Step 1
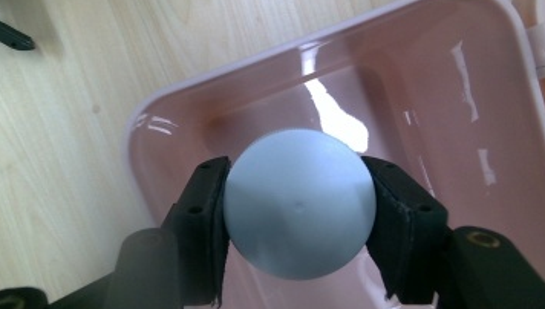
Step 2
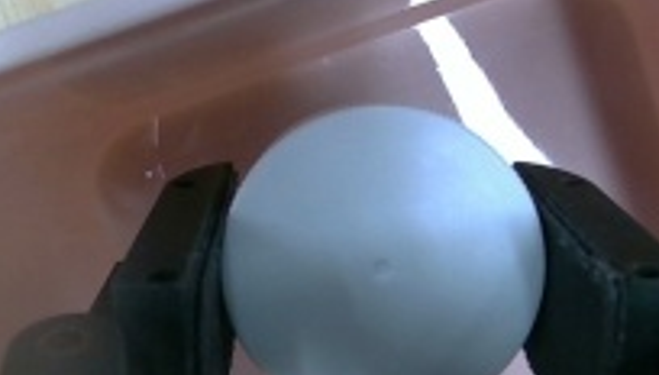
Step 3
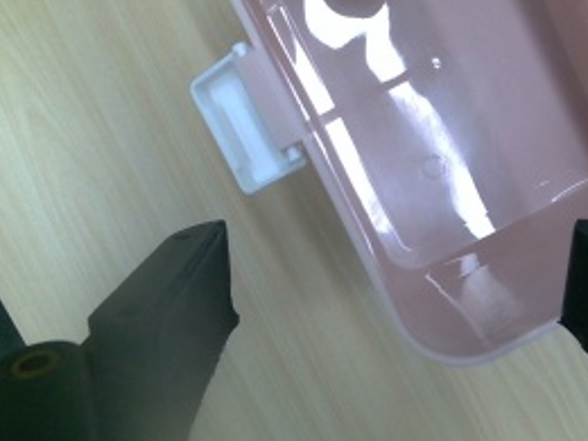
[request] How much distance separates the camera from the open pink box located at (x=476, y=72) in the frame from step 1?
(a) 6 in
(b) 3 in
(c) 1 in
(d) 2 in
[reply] a
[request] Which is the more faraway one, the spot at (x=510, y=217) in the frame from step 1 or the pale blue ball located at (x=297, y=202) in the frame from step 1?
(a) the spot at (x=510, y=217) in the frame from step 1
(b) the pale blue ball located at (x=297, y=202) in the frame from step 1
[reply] a
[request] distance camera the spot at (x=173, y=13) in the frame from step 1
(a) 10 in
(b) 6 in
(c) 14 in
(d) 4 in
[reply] a
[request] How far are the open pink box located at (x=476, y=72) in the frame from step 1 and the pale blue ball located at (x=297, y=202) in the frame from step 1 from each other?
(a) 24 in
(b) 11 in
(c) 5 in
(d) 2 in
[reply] c
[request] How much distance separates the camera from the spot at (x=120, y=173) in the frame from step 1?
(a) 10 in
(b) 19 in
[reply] a
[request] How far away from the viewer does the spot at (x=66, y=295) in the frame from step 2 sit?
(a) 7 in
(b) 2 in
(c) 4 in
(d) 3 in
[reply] a
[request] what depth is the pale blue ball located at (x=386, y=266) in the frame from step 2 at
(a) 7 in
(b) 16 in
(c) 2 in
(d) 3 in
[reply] d
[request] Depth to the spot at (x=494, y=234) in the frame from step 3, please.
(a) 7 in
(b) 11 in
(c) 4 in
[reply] b
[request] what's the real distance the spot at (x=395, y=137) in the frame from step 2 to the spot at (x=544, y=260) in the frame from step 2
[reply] 1 in
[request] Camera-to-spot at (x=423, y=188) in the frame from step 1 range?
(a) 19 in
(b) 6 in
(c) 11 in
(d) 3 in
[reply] d
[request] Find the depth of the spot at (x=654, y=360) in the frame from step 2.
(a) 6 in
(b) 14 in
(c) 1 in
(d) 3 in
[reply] d
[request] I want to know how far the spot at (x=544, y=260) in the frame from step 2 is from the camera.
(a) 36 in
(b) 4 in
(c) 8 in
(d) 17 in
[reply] b
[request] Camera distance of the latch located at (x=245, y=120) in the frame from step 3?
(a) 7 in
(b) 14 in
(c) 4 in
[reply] a
